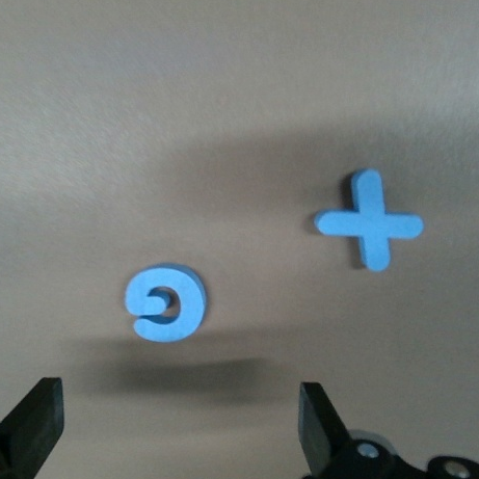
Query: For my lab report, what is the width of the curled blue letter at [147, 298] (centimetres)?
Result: 3.0cm.
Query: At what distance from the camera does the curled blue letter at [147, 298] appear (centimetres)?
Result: 16.2cm.
